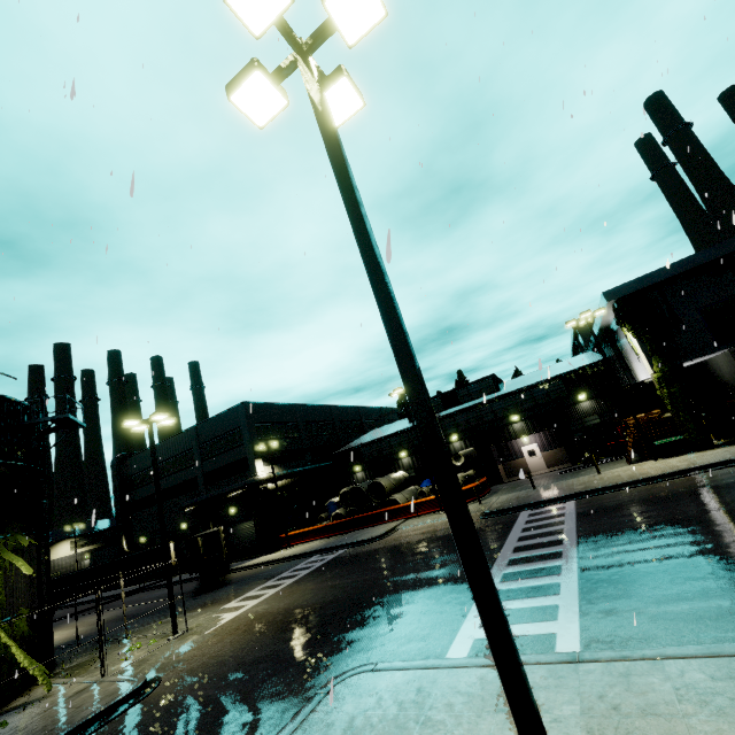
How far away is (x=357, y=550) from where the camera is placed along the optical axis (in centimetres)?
2397

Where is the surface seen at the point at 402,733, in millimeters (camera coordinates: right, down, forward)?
(570, 5949, 5977)

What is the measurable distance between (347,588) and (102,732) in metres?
8.83

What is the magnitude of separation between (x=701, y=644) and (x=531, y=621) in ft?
10.8

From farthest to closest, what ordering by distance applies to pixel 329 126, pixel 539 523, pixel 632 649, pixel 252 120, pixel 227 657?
pixel 539 523 → pixel 227 657 → pixel 632 649 → pixel 252 120 → pixel 329 126

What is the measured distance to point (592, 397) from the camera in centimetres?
3191

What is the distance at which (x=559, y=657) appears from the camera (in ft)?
21.8

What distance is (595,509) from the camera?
1667 centimetres

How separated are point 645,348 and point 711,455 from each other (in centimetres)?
679

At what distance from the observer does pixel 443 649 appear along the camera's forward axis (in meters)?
8.69

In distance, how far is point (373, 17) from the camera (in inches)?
196

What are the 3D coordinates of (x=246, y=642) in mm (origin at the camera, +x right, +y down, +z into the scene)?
(-4353, 9882, 13203)

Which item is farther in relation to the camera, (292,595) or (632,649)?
(292,595)

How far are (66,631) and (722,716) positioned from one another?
3819 centimetres

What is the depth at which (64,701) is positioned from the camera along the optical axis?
12.1 m

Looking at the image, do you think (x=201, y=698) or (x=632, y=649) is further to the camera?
(x=201, y=698)

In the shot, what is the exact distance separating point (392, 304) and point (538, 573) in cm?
1147

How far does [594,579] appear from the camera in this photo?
9.91 m

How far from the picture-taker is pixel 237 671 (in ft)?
36.1

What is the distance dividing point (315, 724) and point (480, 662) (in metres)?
3.34

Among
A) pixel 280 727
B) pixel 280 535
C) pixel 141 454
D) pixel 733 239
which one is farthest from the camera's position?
pixel 141 454

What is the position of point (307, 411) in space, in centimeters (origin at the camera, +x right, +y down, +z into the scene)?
(-785, 576, 4784)

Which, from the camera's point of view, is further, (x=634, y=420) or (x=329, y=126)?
(x=634, y=420)
